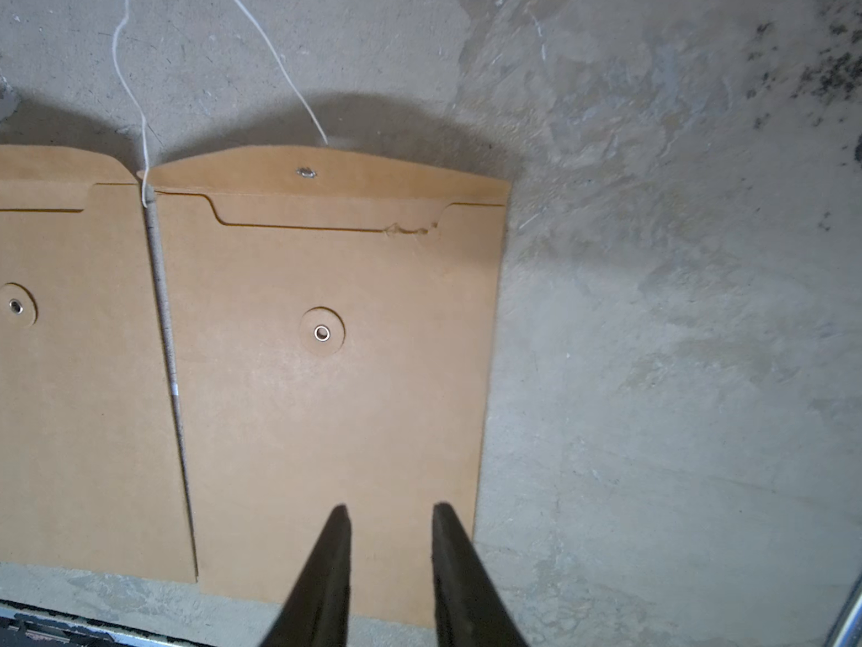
How far are you from the file bag at (320,386)? Measure from the fingertips. Report lengths in meters.
0.116
